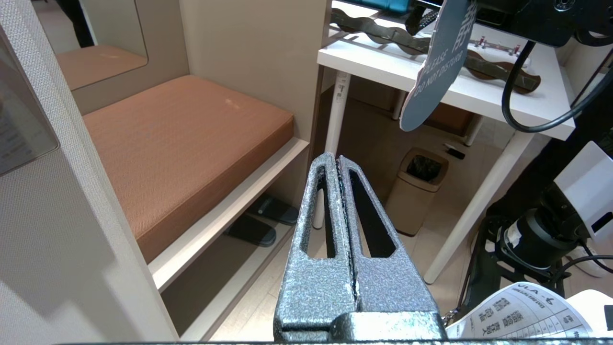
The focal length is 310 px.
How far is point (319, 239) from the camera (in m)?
1.221
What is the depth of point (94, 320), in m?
0.345
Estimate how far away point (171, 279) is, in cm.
61.0
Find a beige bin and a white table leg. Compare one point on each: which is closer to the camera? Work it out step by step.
Beige bin: at (414, 190), depth ≈ 114.9 cm
White table leg: at (520, 140), depth ≈ 74.3 cm
Comparison: 74.3 < 114.9
Answer: white table leg
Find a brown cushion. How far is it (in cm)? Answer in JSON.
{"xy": [186, 137], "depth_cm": 78.8}
